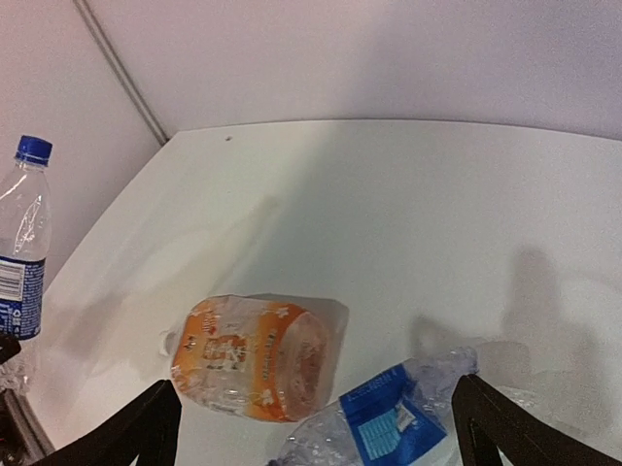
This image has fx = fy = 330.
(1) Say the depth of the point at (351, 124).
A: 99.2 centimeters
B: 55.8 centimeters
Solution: B
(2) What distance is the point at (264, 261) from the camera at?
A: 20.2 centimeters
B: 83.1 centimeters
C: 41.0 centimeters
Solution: C
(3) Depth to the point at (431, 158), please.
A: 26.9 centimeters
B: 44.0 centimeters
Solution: B
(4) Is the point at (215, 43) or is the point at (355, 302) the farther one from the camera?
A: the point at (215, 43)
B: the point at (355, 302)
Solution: A
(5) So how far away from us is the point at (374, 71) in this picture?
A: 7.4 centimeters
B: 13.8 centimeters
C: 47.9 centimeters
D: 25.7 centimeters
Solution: C
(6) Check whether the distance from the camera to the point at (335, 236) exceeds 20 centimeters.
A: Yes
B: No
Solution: A
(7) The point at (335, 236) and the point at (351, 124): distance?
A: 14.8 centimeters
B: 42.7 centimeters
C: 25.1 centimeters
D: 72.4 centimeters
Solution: C
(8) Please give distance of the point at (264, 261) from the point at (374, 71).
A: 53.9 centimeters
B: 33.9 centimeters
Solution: B
